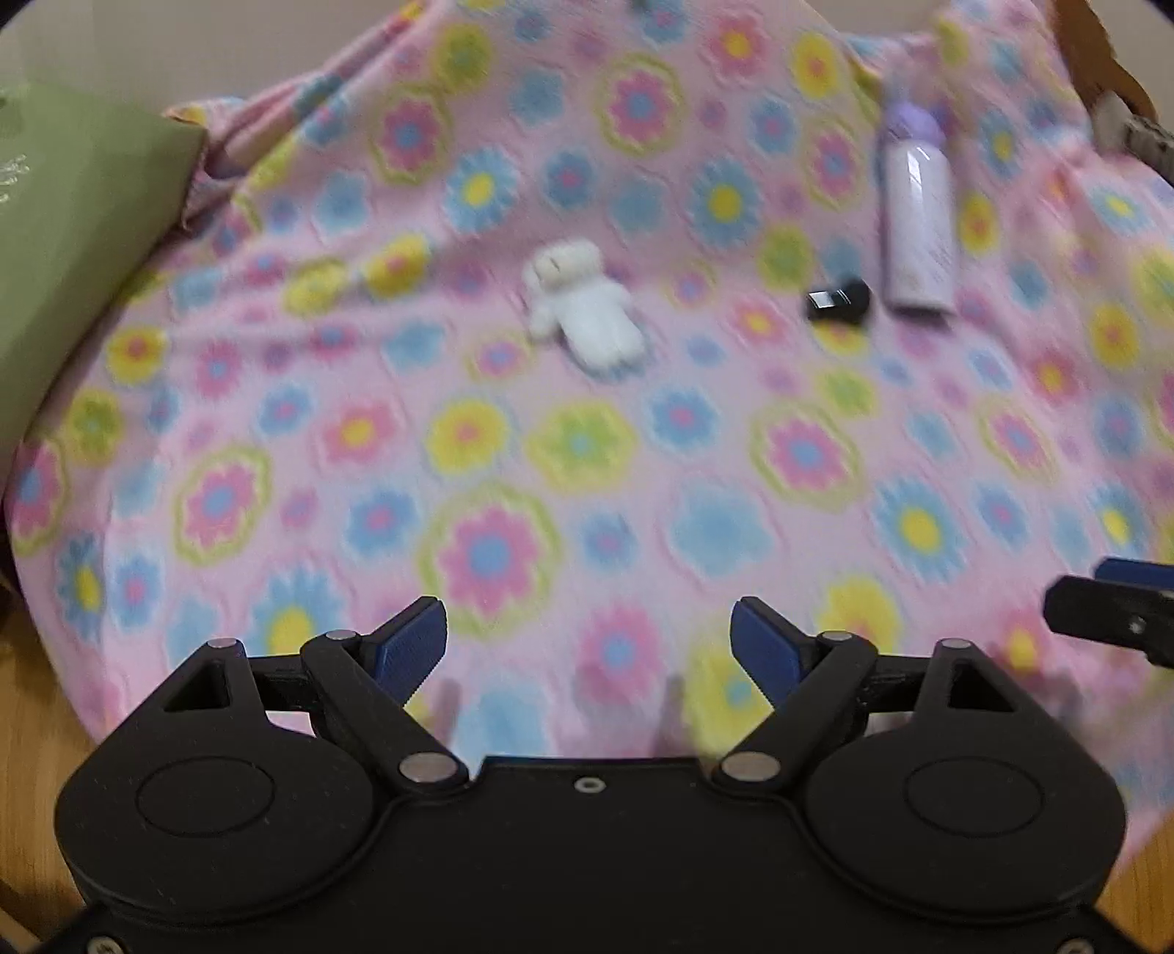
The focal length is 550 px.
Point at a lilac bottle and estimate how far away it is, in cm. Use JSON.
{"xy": [917, 212], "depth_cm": 35.2}
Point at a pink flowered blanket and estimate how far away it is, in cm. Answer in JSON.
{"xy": [587, 469], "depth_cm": 29.7}
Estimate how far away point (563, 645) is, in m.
0.229
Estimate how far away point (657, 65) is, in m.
0.323
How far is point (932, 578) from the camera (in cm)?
24.3
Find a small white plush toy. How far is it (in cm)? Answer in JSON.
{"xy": [582, 307], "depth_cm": 35.2}
